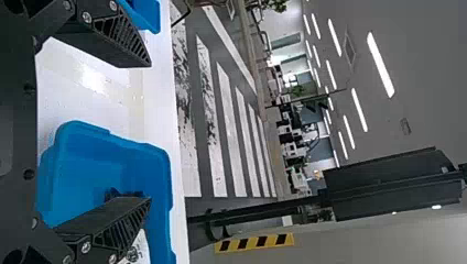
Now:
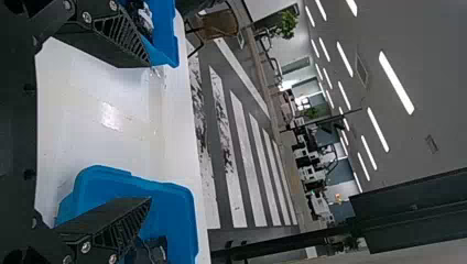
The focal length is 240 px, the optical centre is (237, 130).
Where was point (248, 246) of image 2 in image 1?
[227, 213]
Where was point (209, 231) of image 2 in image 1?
[190, 198]
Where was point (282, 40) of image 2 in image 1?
[274, 13]
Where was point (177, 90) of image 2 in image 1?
[159, 57]
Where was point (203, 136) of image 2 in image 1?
[187, 108]
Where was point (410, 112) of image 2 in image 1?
[390, 95]
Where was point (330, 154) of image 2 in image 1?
[313, 132]
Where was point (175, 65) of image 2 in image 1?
[156, 31]
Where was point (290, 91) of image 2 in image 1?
[278, 67]
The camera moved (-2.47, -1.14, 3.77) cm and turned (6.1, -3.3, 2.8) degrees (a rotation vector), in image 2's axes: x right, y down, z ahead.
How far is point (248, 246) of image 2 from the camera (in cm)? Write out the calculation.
Match in image 1: (227, 213)
Lens distortion: small
Without the rotation = (227, 213) rotated by (-6.1, 3.3, -2.8) degrees = (246, 243)
Parallax in y = 243 - 246 = -3 px, too small to triangulate
Estimated depth: about 157.0 cm
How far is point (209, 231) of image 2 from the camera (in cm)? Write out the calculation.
Match in image 1: (190, 198)
Lens distortion: small
Without the rotation = (190, 198) rotated by (-6.1, 3.3, -2.8) degrees = (207, 228)
Parallax in y = 228 - 231 = -3 px, too small to triangulate
Estimated depth: about 209.6 cm
